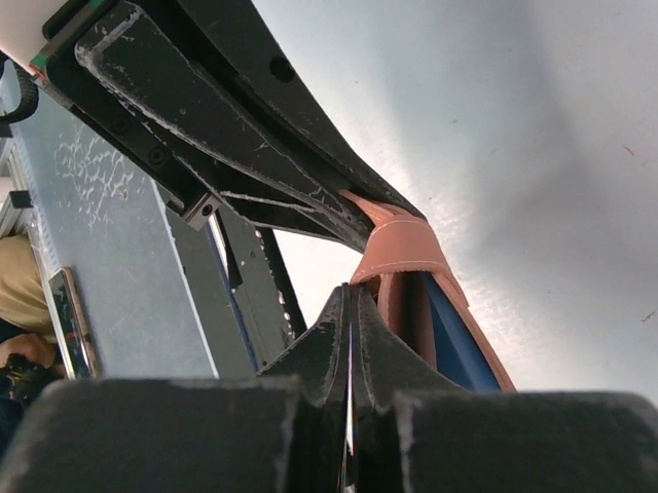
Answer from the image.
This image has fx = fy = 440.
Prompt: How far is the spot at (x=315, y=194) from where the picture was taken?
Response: 15.5 centimetres

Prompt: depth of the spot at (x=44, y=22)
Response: 12.6 centimetres

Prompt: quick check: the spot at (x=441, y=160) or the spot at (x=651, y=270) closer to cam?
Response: the spot at (x=651, y=270)

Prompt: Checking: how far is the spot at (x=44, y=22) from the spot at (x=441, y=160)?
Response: 17.6 centimetres

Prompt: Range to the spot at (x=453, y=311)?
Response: 13.0 centimetres

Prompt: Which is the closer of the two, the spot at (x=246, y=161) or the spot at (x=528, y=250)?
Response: the spot at (x=246, y=161)

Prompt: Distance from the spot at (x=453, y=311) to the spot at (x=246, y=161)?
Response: 8.2 centimetres

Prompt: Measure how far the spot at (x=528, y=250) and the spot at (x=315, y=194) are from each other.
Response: 11.6 centimetres

